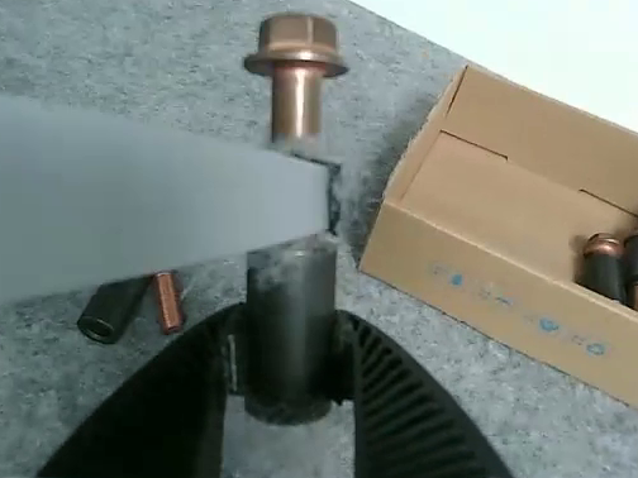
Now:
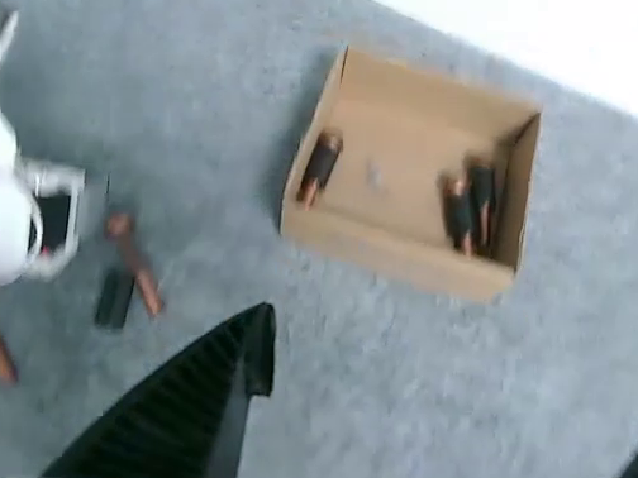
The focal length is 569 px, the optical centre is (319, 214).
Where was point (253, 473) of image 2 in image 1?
out of view
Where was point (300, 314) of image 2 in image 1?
hidden
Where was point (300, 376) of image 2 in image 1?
hidden
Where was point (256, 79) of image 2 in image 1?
[345, 102]
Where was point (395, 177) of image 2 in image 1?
[512, 230]
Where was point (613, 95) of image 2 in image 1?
out of view
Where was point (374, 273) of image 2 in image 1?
[486, 337]
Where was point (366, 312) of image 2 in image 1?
[475, 388]
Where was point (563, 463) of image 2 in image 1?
out of view
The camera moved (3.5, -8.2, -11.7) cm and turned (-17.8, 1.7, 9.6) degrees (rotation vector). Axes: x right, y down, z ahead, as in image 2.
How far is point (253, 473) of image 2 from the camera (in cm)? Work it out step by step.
Match in image 1: out of view, so can't triangulate
Depth ~ 32.8 cm
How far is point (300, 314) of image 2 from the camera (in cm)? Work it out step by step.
Match in image 1: hidden, so can't triangulate
Depth ~ 37.6 cm
